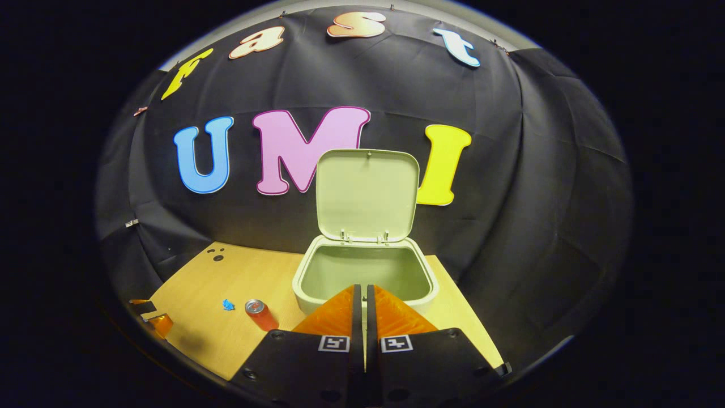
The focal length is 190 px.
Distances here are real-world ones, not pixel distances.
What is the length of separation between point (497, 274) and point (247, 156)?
1.03m

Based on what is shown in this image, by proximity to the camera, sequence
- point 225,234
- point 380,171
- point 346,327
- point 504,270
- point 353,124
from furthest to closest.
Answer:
1. point 225,234
2. point 504,270
3. point 353,124
4. point 380,171
5. point 346,327

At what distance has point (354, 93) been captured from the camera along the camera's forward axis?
40.1 cm

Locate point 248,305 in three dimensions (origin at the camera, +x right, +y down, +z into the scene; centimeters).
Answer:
(-27.4, 25.8, 30.9)

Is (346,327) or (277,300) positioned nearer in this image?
(346,327)

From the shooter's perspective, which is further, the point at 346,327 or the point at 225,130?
the point at 225,130

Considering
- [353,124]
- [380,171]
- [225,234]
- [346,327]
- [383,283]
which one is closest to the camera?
[346,327]

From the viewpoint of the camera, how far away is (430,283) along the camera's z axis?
213mm

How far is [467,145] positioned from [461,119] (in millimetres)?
96

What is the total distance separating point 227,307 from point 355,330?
0.56m

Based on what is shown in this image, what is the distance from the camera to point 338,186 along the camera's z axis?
31.4 cm

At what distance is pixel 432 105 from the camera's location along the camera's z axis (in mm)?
415

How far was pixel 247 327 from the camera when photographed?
31.8cm

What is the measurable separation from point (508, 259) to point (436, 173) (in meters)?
0.48

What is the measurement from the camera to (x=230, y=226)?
2.015 feet

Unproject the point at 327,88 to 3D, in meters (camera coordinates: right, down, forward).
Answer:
(-0.099, -0.383, 0.390)

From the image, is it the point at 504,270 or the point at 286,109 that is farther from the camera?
the point at 504,270

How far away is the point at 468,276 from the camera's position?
0.70 meters

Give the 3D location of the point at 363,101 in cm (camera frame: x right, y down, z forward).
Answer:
(0.0, -33.6, 41.3)

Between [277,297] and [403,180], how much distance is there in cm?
53.5

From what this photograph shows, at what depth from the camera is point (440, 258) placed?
690mm

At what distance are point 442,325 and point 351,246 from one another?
1.159 ft

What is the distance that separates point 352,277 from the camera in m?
0.39
